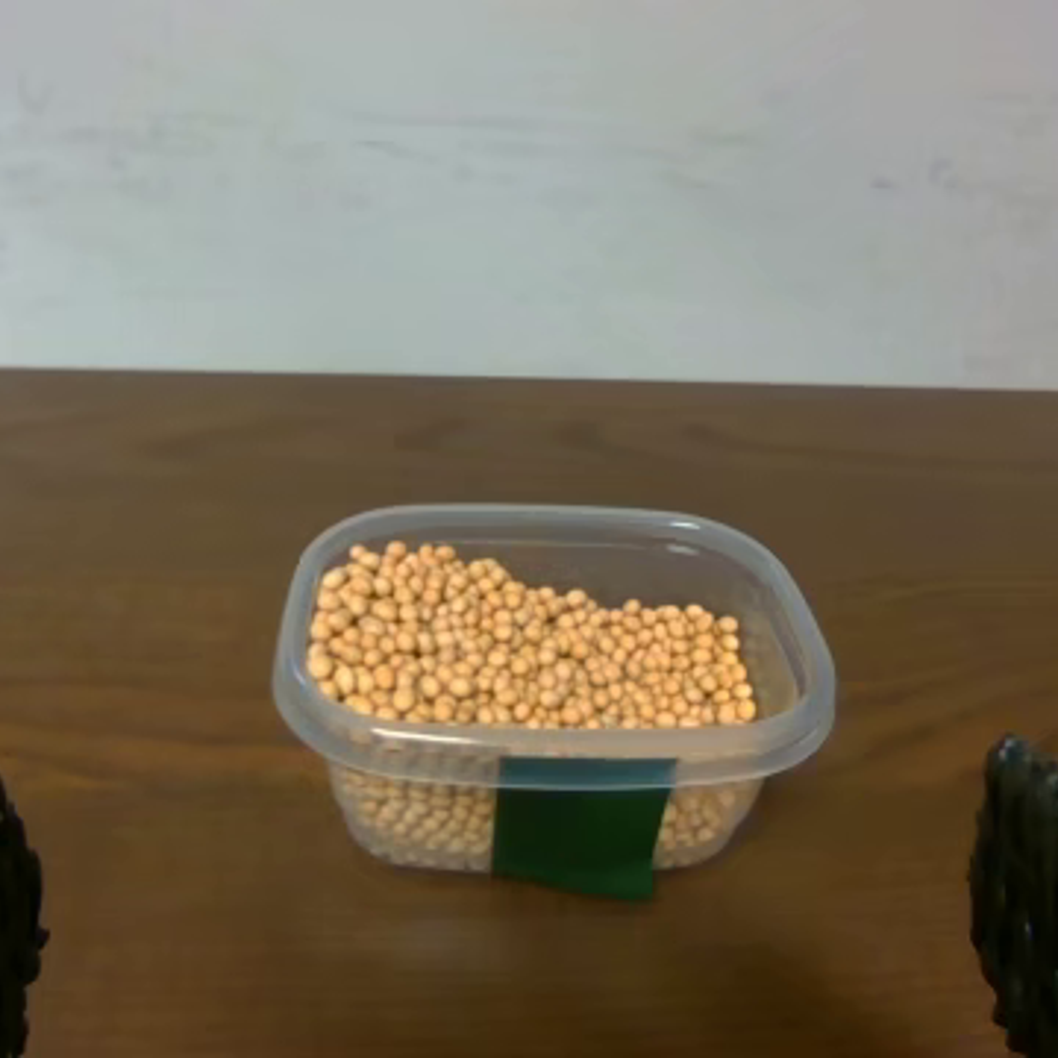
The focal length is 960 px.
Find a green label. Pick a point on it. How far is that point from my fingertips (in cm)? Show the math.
Where the fingertips would meet: pixel (476, 874), depth ≈ 9.5 cm
Green label: pixel (577, 836), depth ≈ 27.1 cm
Ahead = object depth − fingertip depth = 27.1 − 9.5 = 17.6 cm
Right of the fingertips ≈ 2.8 cm
Down from the fingertips ≈ 5.4 cm
Straight-line distance = √(ahead² + right² + down²) = √(17.6² + 2.8² + 5.4²) = 18.6 cm
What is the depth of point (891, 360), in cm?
64.1
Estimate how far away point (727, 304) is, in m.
0.613
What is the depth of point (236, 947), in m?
0.268
